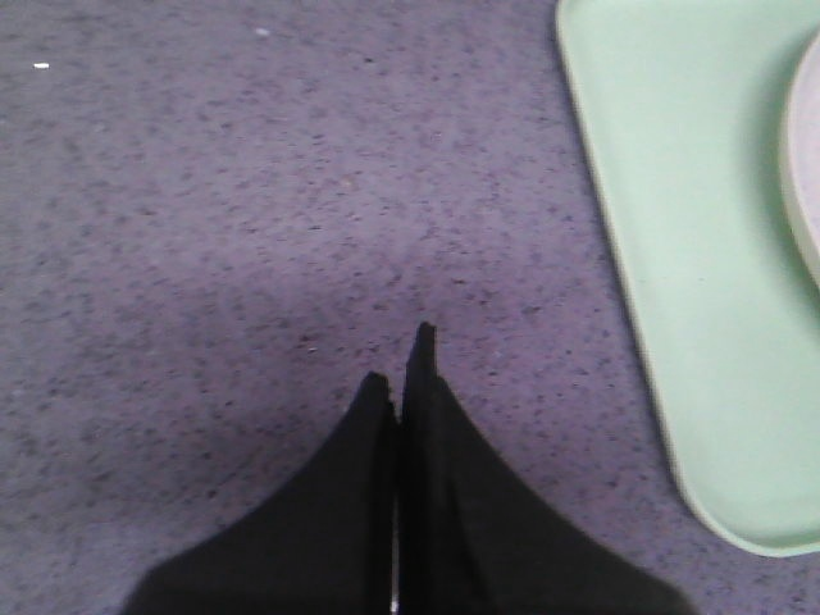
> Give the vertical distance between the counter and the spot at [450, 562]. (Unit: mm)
Its height is 171 mm.
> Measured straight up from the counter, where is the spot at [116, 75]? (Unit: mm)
It's 0 mm up.
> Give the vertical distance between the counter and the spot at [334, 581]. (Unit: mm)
It's 182 mm up.
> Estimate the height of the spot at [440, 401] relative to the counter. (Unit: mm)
Its height is 141 mm.
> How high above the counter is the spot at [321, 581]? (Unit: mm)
Its height is 182 mm.
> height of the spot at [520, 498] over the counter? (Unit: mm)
Its height is 165 mm.
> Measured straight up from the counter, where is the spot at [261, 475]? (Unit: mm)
Its height is 0 mm.
